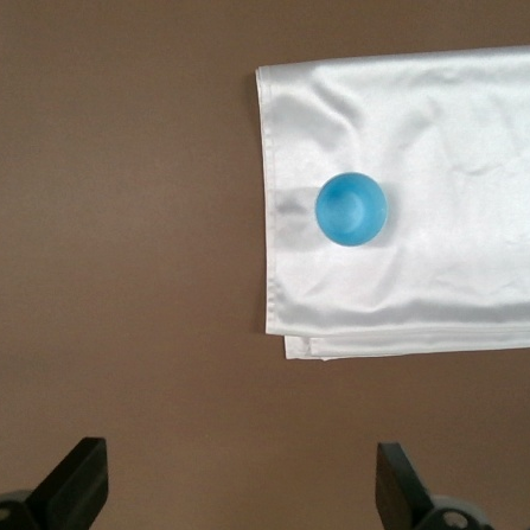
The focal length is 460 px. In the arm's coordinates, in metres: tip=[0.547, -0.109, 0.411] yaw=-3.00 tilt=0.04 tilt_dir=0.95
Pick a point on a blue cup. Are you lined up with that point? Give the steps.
Blue cup: at (351, 204)
Going straight down, the gripper lands at: (272, 302)
Offset right in the picture ~ 0.085 m
Offset up in the picture ~ 0.111 m
Picture right, in the arm's axes = (cos(yaw), sin(yaw)) = (cos(-3.00), sin(-3.00)) = (-0.990, -0.141)
Picture up, in the arm's axes = (-sin(yaw), cos(yaw)) = (0.141, -0.990)
Move = offset right * picture right + offset up * picture up = 0.085 * (-0.990, -0.141) + 0.111 * (0.141, -0.990) = (-0.068, -0.122) m
Goal = tip + move = (0.547, -0.109) + (-0.068, -0.122) = (0.479, -0.231) m
Distance to move = sqrt((-0.068)**2 + (-0.122)**2) = 0.140 m
Lined up (within 0.02 m)? 0.140 >= 0.02, so no
